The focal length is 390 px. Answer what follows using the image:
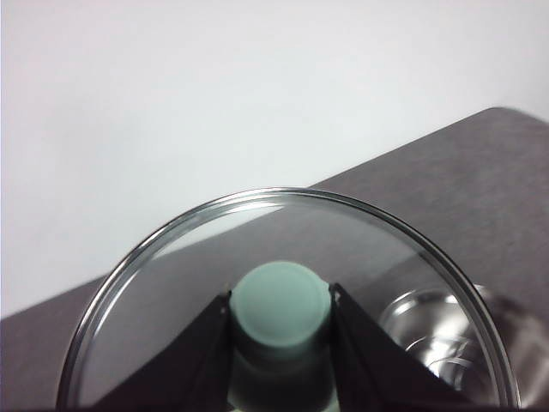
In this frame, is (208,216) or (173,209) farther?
(173,209)

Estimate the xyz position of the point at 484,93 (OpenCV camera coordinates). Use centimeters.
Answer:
(43.5, -24.3, 83.9)

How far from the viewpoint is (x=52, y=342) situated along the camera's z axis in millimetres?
524

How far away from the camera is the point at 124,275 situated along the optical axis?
0.557 ft

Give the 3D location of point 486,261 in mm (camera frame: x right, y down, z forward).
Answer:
(297, 80, 565)

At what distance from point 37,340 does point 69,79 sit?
34.9cm

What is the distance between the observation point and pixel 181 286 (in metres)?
0.175

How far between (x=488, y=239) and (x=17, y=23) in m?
0.658

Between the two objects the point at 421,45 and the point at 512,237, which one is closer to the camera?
the point at 512,237

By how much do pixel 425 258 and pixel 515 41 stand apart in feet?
2.714

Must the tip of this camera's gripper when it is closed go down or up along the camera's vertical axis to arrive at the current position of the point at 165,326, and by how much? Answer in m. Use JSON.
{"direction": "down", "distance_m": 0.021}

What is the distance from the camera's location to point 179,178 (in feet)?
1.886

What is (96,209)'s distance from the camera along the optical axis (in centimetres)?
53.8

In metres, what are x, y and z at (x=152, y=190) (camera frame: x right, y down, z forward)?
(-0.186, -0.023, 0.564)

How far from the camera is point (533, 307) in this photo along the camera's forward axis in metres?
0.505

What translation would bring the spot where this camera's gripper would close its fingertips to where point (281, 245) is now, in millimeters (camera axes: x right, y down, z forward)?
(-1, -10, 65)

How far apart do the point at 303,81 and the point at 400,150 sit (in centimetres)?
28.7

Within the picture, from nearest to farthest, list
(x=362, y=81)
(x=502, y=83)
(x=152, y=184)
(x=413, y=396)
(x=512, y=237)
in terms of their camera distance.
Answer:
(x=413, y=396) → (x=152, y=184) → (x=512, y=237) → (x=362, y=81) → (x=502, y=83)

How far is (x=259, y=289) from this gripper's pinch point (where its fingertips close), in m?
0.015

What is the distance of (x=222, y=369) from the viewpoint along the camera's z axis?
9.5 centimetres

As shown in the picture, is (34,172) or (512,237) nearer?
(34,172)

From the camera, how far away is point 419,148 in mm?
778

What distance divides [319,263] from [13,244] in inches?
19.19

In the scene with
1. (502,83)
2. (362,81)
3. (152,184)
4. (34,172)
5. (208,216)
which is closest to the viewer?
(208,216)

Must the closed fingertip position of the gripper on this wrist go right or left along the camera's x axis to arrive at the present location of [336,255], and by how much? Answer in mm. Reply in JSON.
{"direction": "right", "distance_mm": 25}

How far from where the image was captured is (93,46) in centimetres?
43.0

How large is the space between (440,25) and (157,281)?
2.243ft
